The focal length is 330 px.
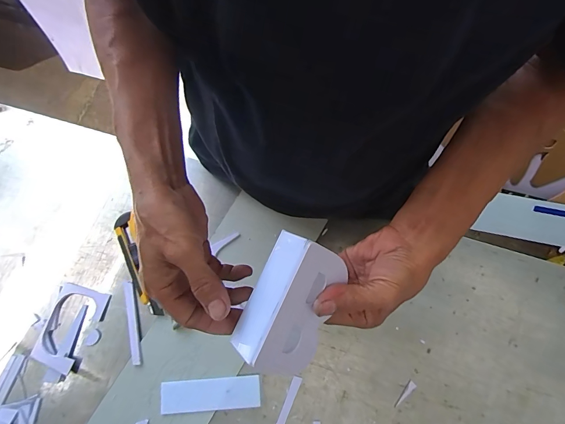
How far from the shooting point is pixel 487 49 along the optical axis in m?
0.25

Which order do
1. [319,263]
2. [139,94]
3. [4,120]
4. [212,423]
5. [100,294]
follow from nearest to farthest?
1. [319,263]
2. [139,94]
3. [212,423]
4. [100,294]
5. [4,120]

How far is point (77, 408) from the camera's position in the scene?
451 millimetres

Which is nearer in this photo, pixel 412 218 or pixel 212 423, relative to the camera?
pixel 412 218

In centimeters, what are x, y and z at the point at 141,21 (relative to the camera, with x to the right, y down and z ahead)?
(-13.2, -17.8, 31.0)

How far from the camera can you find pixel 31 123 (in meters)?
0.58

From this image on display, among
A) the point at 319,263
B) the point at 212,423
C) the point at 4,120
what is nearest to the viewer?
the point at 319,263

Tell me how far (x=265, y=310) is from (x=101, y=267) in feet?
1.15

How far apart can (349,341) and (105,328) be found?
348 millimetres

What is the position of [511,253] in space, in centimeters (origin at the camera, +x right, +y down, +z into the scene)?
(33.1, 6.0, 48.1)

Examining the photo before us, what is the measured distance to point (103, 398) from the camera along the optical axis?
451mm

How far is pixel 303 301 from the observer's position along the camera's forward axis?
0.27 m

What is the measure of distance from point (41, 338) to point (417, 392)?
1.731ft

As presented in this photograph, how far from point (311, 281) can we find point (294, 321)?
35mm

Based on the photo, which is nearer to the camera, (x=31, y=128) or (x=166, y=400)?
(x=166, y=400)

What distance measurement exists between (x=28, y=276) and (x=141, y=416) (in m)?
0.27

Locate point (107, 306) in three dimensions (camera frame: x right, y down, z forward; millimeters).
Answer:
(-256, 138, 485)

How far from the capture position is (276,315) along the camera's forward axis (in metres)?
0.26

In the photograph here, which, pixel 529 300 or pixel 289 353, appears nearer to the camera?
pixel 289 353

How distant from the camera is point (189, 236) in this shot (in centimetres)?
27.0

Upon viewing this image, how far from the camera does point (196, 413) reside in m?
0.44

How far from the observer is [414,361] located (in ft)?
1.49

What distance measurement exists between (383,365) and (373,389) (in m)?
0.03
